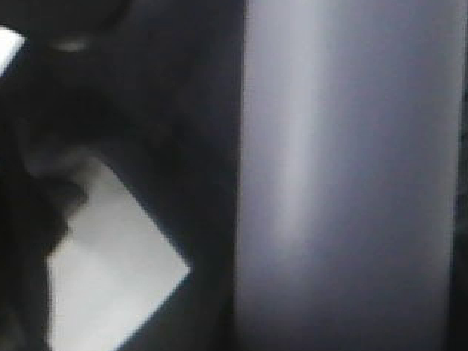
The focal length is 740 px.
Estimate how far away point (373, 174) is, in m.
0.09
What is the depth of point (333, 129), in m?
0.09
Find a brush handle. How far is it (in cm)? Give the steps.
Location: (360, 64)
Edge pixels: (242, 120), (458, 127)
Size in the image = √((458 − 242)² + (127 − 120)²) = 216 px
True size ≈ 2.8 cm
Distance = focal length × true size ÷ size in the image = 740 × 2.8 ÷ 216 = 9.6 cm
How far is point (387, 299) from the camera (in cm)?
9.2
